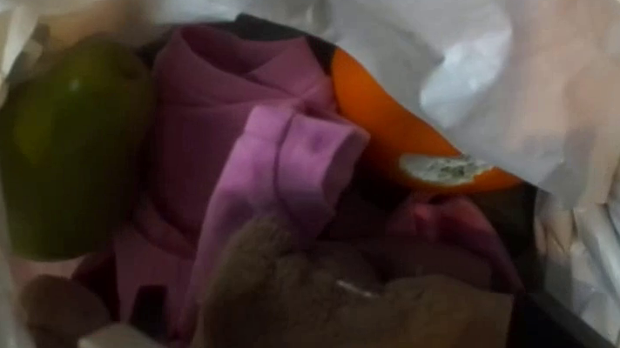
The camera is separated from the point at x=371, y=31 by 176 mm.
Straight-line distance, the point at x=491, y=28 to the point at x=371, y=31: 29 mm.
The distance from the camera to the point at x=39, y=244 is 193 mm.
